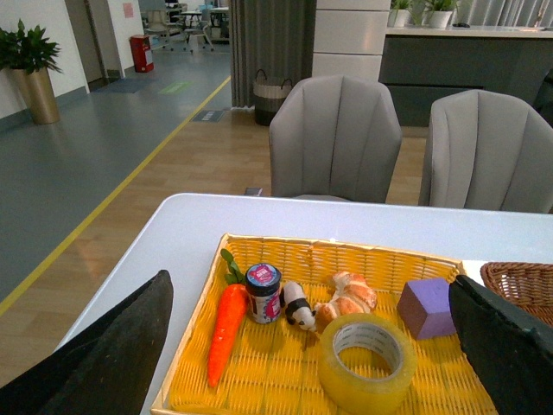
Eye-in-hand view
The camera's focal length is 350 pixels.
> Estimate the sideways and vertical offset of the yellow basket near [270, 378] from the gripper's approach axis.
left: 16mm and down: 325mm
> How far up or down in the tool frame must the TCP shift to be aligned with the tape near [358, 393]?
down: 287mm
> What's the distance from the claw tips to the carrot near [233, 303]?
398mm
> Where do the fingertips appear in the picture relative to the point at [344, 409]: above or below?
above
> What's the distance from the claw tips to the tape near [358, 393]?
332mm
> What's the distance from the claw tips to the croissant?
407mm
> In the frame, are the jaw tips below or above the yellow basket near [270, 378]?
above
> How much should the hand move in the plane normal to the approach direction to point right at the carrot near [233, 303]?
left: 67mm and down: 280mm
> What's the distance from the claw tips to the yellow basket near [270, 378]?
377mm
